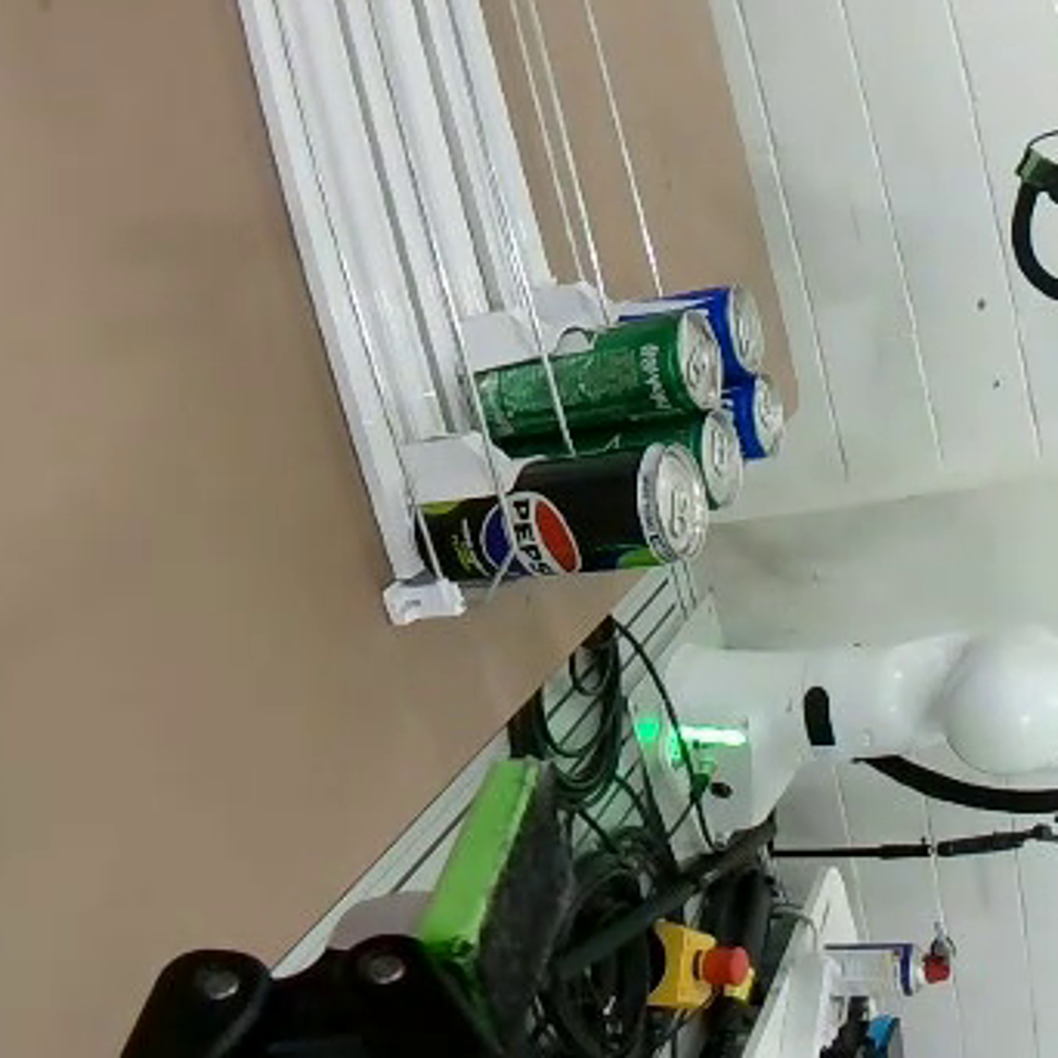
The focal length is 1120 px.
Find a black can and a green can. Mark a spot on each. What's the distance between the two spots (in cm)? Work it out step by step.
Black can: pixel (629, 508), depth ≈ 48.4 cm
Green can: pixel (645, 369), depth ≈ 54.3 cm
Gap in the image plane ≈ 6.3 cm
Depth gap = 54.3 - 48.4 = 5.9 cm
Total distance = √(gap in the image plane² + depth gap²) = √(6.3² + 5.9²) = 8.6 cm
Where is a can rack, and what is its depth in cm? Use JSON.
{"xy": [382, 66], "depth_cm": 56.3}
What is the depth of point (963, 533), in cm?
213.1
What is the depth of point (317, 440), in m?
0.496
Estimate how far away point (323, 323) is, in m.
0.506
